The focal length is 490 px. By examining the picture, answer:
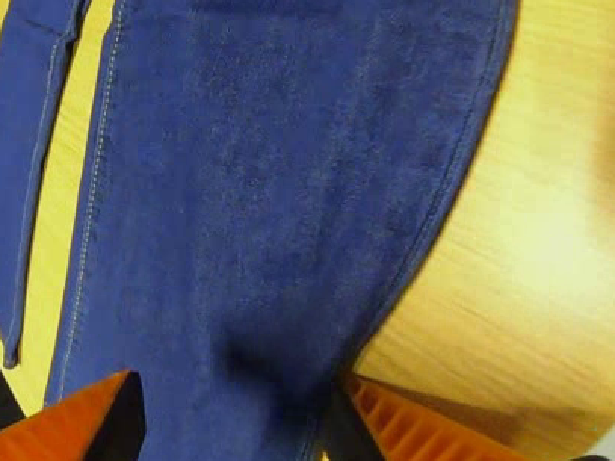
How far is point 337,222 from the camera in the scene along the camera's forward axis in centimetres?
14.2

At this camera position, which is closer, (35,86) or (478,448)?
(478,448)

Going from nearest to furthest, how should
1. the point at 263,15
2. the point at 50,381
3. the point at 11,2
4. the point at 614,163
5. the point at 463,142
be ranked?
the point at 614,163 → the point at 463,142 → the point at 263,15 → the point at 50,381 → the point at 11,2

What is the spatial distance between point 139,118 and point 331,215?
0.115m

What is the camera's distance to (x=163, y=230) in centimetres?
19.6

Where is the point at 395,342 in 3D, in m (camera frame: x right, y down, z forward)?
(0.026, 0.036, 0.134)

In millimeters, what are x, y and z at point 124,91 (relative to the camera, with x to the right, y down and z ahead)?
(-87, -76, 211)

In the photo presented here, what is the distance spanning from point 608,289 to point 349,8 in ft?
0.375

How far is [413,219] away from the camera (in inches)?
5.00

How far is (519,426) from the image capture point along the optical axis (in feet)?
0.366

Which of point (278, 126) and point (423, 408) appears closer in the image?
point (423, 408)

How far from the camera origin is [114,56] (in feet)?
0.708

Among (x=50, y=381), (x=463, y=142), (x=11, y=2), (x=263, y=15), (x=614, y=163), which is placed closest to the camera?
(x=614, y=163)

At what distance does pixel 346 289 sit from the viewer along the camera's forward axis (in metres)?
0.141

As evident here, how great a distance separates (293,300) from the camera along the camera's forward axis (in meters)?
0.154

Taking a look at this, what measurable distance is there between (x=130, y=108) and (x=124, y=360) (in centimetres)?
14.2

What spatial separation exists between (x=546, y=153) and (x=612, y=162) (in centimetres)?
1.7

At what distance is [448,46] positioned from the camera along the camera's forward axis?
0.382ft

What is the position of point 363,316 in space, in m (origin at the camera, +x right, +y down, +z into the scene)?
(0.017, 0.028, 0.138)

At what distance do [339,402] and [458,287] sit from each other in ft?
0.165

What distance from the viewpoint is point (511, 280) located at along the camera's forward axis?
113 millimetres

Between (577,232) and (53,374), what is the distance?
0.318m

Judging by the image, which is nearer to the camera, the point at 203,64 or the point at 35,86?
the point at 203,64
